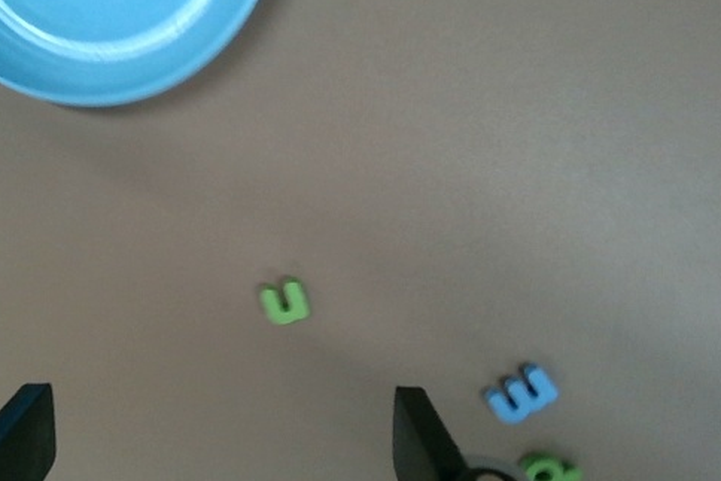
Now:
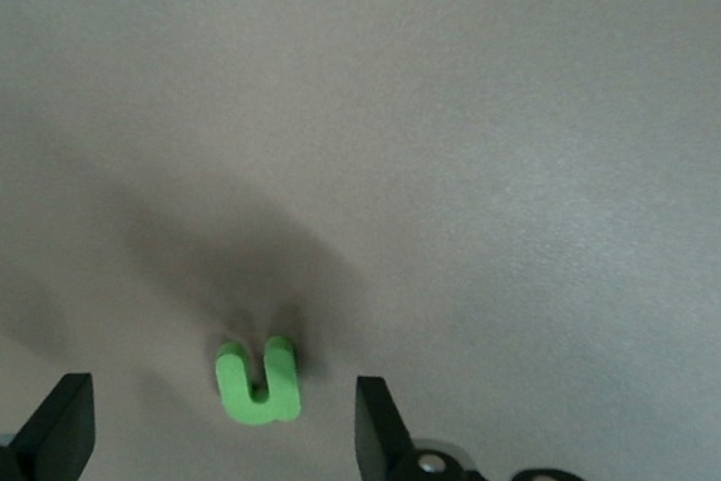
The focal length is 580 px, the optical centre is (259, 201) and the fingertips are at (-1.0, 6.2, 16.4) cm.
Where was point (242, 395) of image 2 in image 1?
[277, 309]
